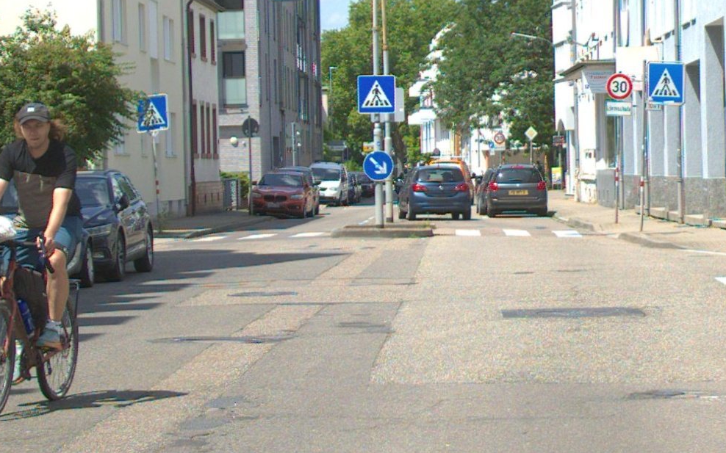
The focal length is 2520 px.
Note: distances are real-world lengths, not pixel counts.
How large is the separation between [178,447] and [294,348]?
6.57 meters

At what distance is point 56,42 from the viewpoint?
2329 inches

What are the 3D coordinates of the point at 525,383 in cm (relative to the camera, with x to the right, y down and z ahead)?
(107, 102, 1650)

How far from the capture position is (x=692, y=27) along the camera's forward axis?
5719 cm

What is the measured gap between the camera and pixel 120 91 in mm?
55146

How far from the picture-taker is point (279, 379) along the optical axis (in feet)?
54.9

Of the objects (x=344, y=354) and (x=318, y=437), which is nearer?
(x=318, y=437)

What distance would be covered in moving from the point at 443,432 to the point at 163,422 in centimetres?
162

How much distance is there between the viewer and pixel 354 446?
12.9 metres

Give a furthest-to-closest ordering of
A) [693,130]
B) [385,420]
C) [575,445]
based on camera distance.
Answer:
[693,130] > [385,420] > [575,445]

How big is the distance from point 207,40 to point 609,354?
5944 centimetres

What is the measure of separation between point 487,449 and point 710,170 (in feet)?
135

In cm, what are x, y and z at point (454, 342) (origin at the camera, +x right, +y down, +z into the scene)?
(72, 91, 1983)

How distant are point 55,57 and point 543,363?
3762 cm

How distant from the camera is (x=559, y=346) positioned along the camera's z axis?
63.2ft

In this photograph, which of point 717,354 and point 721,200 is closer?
point 717,354

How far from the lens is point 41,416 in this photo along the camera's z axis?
48.7 ft

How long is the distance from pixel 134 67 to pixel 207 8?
74.2 ft

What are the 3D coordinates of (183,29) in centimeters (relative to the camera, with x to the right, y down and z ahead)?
(-507, -554, 7128)

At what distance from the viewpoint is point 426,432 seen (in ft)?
44.5

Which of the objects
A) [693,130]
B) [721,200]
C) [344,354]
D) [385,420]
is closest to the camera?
[385,420]

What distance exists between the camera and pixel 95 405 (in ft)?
50.3

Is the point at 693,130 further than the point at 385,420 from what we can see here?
Yes
